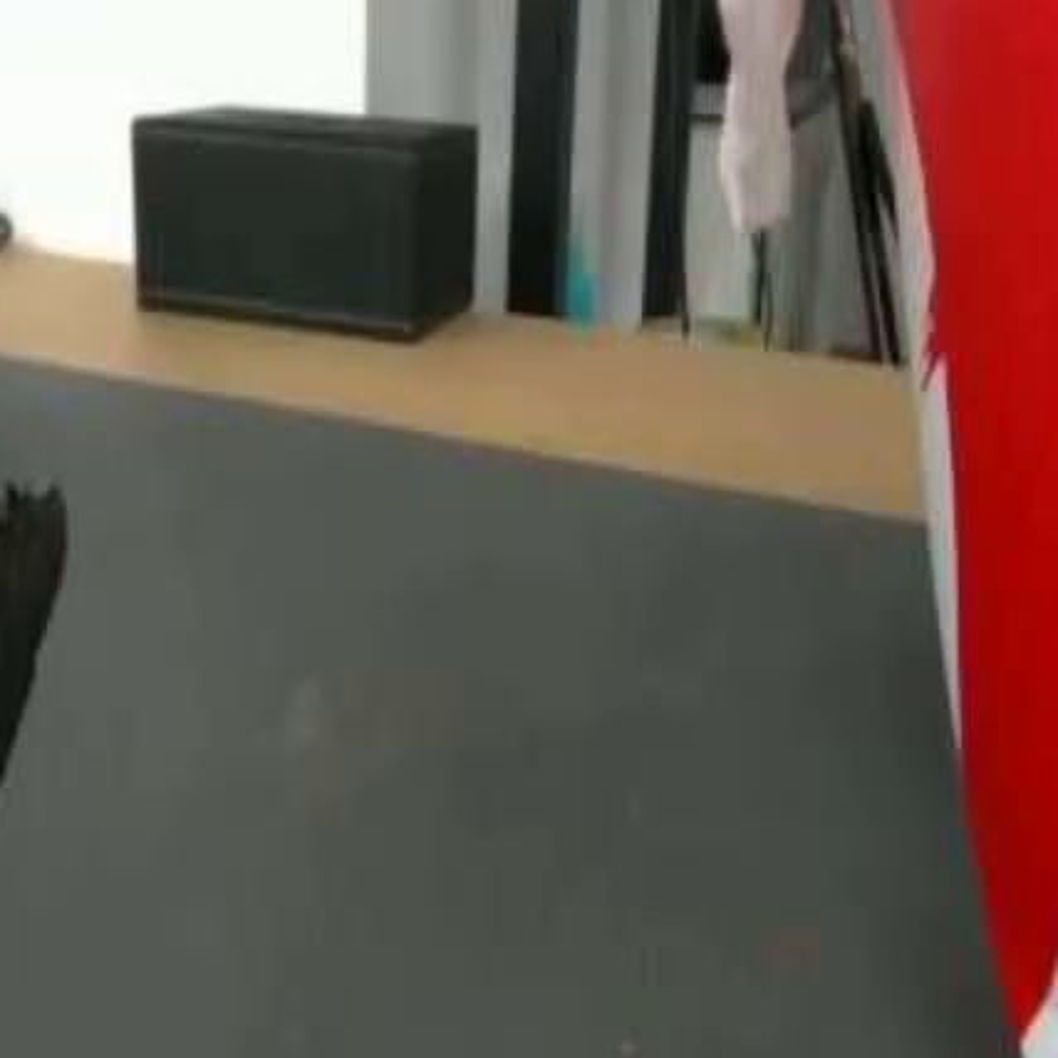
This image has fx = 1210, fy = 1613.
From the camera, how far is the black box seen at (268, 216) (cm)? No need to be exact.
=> 77 cm
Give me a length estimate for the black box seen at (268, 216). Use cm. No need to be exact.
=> 23 cm
